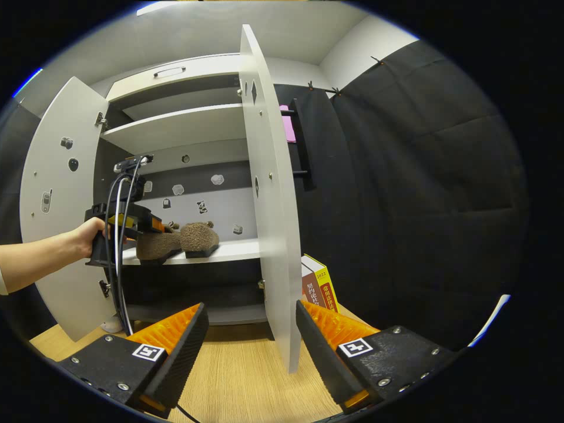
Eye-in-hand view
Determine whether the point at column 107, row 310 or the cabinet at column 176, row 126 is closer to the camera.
the point at column 107, row 310
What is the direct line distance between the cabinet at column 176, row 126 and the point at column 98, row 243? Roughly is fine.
46cm
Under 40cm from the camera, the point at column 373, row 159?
nope
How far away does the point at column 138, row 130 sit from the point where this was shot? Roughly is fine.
40cm
